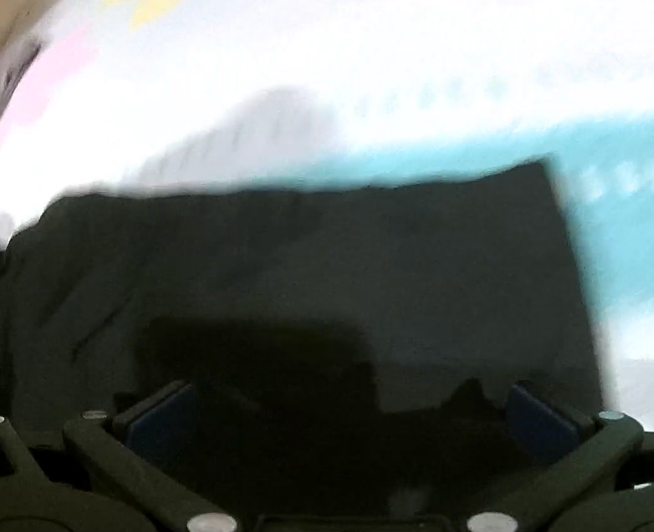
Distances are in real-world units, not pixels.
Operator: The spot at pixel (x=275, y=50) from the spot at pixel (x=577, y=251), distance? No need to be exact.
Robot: approximately 0.27 m
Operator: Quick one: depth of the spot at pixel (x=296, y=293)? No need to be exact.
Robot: approximately 0.21 m
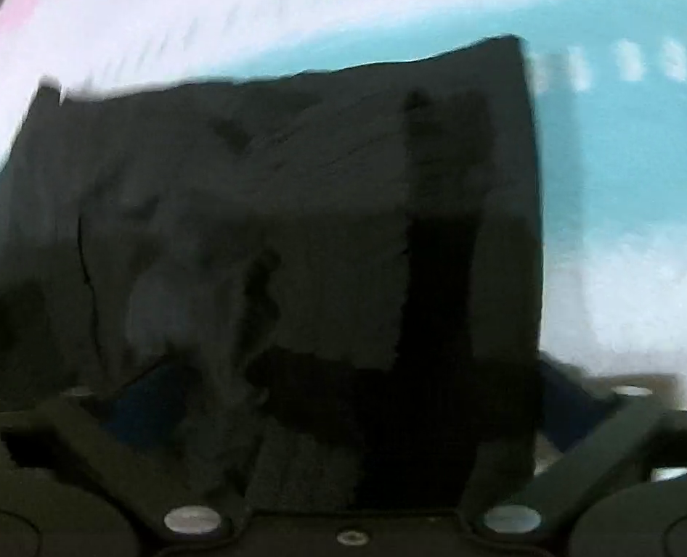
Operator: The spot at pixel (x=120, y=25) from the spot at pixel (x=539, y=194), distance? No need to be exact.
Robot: approximately 0.34 m
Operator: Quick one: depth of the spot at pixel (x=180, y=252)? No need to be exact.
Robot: approximately 0.20 m
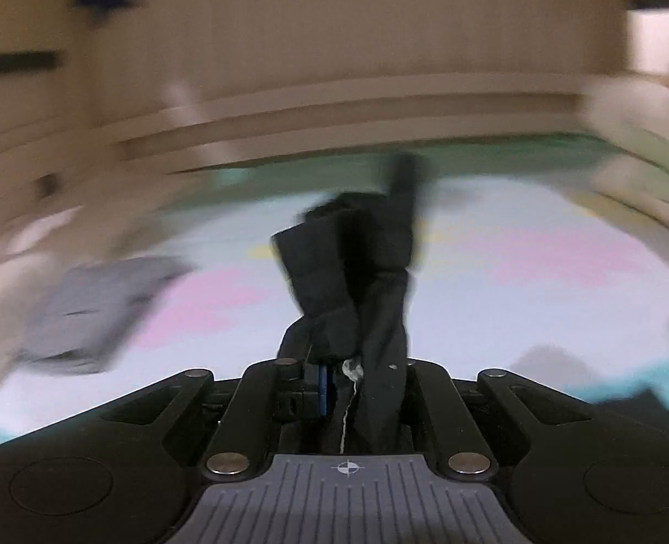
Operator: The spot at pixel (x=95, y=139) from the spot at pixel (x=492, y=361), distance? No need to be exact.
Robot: approximately 1.39 m
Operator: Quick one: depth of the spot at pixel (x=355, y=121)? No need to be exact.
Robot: approximately 1.21 m
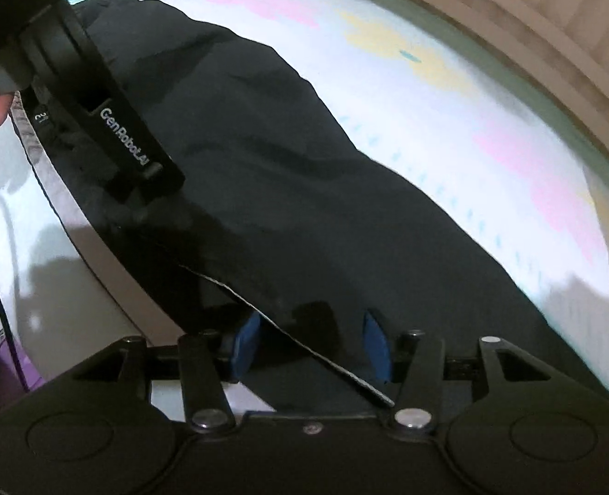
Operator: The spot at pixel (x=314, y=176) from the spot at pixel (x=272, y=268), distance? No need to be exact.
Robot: approximately 0.08 m
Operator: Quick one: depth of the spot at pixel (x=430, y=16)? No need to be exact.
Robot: approximately 0.92 m
